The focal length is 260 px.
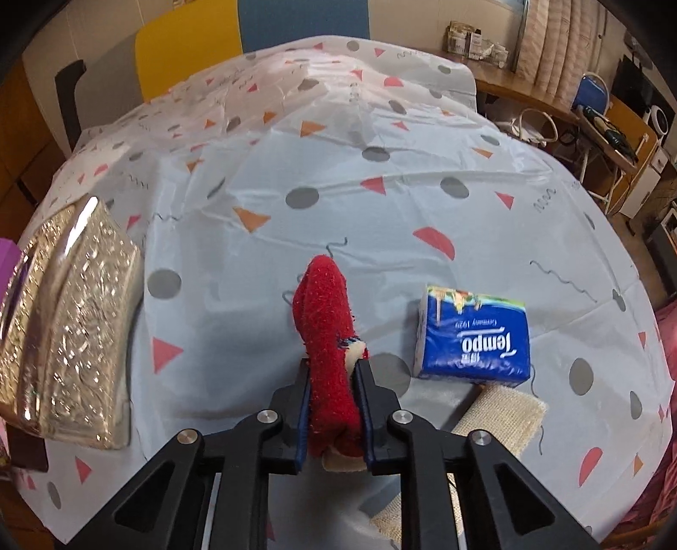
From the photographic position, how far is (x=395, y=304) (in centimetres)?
17.8

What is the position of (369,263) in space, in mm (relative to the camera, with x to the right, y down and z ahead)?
(23, -9, 197)

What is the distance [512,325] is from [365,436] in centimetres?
12.0

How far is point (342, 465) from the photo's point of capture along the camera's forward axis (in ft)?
0.283

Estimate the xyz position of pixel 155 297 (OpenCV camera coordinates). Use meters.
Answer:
(-0.152, 0.016, 0.180)

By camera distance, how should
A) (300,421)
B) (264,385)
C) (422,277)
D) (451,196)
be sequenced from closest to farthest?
(300,421) < (264,385) < (422,277) < (451,196)

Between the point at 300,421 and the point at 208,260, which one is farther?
the point at 208,260

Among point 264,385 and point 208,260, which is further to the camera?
point 208,260

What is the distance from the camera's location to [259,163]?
0.250 meters

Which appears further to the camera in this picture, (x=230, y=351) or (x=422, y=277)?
(x=422, y=277)

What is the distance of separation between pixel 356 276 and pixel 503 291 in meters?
0.120

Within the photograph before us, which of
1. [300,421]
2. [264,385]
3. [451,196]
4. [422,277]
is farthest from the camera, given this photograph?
[451,196]

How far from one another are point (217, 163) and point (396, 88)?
307mm

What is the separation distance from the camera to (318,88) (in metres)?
0.296

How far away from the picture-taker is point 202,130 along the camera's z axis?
1.250ft

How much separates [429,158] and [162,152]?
42.3 cm

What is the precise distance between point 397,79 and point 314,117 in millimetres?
217

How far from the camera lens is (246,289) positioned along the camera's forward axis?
18.7 centimetres

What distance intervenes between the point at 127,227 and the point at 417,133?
38.4cm

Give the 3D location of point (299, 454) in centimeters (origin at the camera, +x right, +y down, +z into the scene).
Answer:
(-1.1, 5.1, 6.2)

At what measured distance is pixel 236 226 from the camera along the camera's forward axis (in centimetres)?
21.8

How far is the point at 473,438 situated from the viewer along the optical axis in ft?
0.201

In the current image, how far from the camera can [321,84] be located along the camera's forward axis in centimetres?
29.9
